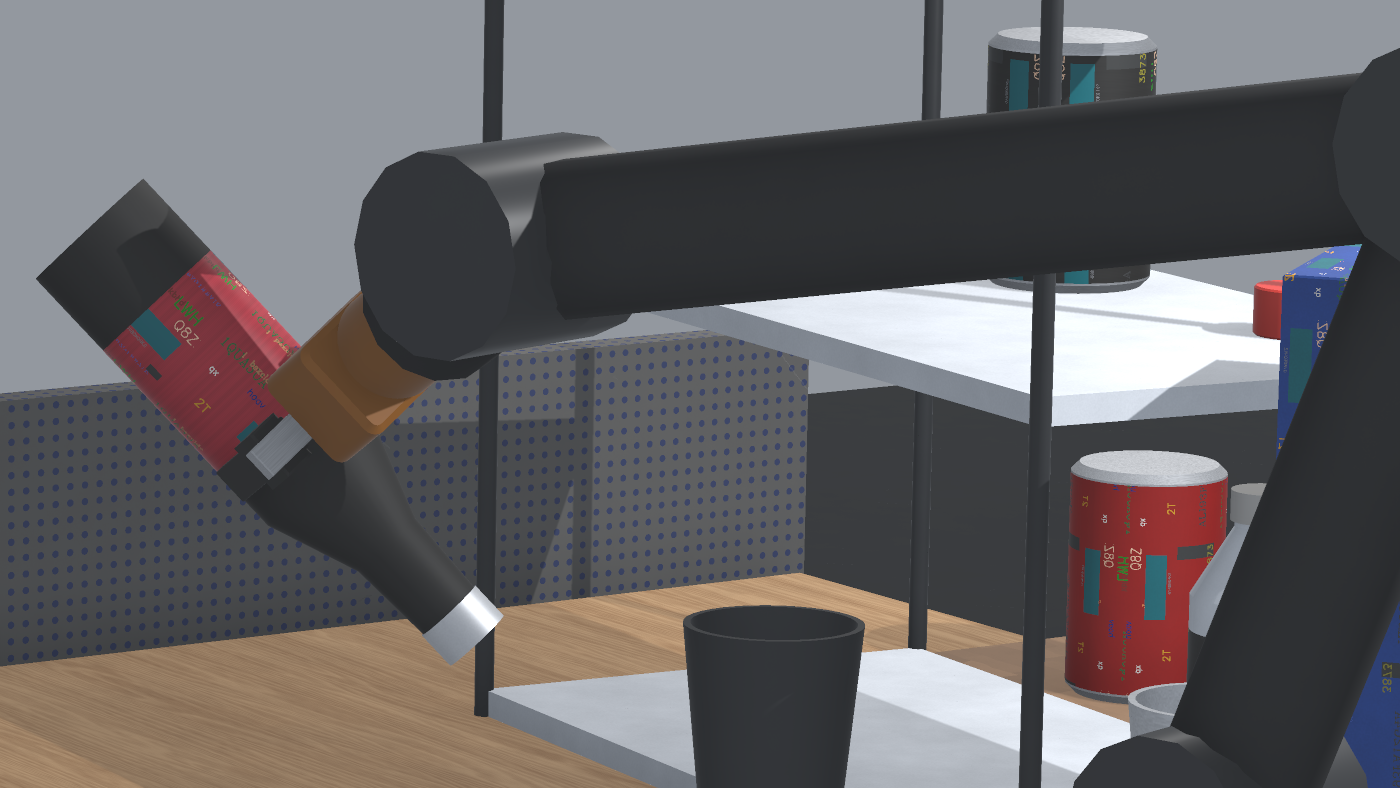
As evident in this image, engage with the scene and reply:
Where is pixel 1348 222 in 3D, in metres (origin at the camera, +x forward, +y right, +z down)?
(2.291, 0.229, -0.060)

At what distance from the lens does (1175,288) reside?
286.3 centimetres

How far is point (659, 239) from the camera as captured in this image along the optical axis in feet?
7.889

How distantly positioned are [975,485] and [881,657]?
4678 mm

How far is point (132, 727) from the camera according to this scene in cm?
296.4

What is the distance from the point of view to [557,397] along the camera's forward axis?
327.2 cm

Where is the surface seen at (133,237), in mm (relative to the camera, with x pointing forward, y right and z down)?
(2623, -229, -63)

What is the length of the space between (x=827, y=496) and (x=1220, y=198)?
5.371 m

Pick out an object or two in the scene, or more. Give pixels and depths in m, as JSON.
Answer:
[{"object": "can", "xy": [1137, 566], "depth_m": 3.040}]

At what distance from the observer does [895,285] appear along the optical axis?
2.388m

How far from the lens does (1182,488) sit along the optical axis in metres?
3.035

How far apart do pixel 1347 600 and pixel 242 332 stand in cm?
52.7

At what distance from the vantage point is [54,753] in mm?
2908

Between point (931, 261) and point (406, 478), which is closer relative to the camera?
point (931, 261)

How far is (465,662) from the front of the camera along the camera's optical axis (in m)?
3.121

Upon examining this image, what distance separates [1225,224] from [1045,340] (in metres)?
0.258

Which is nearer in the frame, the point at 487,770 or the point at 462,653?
the point at 462,653

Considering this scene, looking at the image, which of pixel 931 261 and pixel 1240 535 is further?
pixel 1240 535
